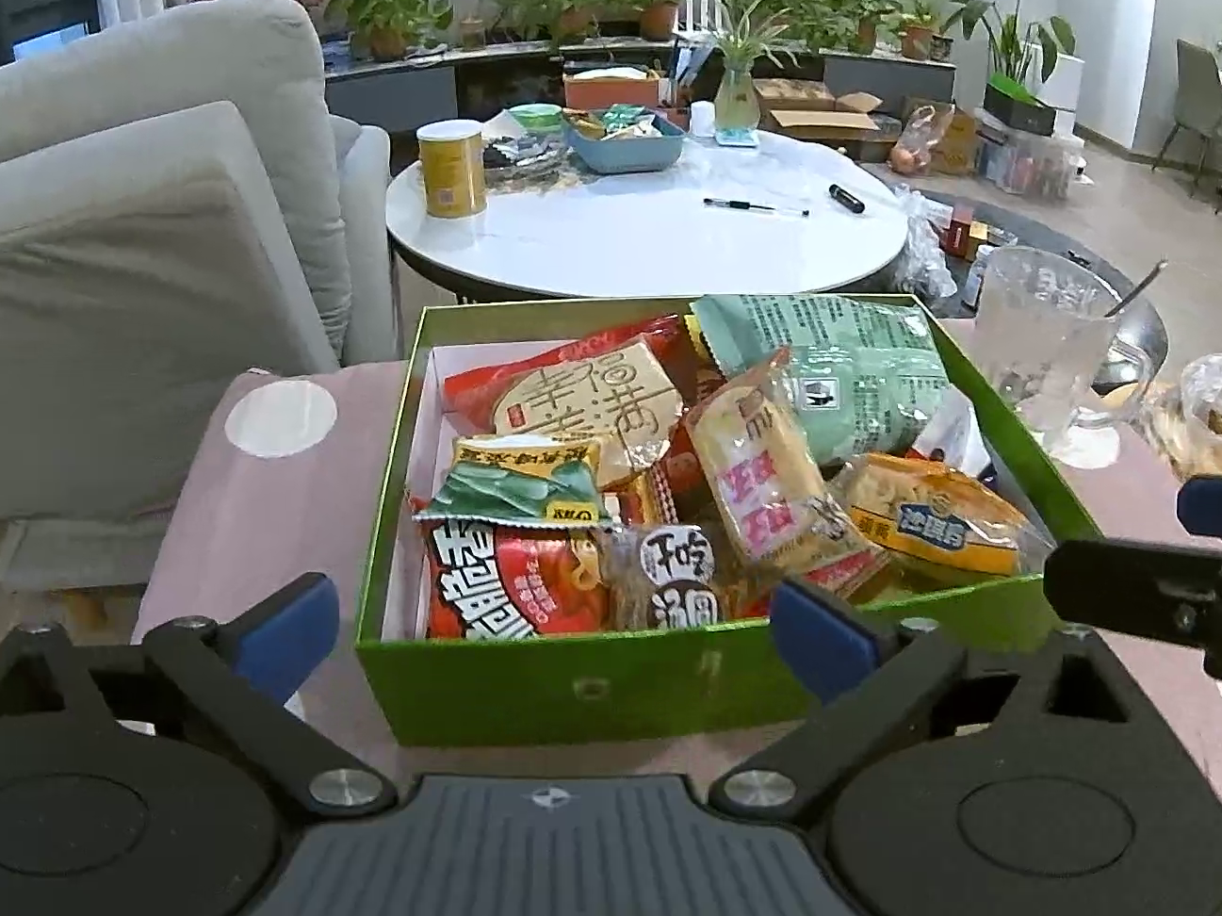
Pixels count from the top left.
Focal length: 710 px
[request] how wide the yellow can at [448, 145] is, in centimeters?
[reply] Best guess: 7.9 cm.
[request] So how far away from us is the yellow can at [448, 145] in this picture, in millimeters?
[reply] 852 mm or so.
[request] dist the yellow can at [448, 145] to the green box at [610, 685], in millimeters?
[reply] About 785 mm apart.
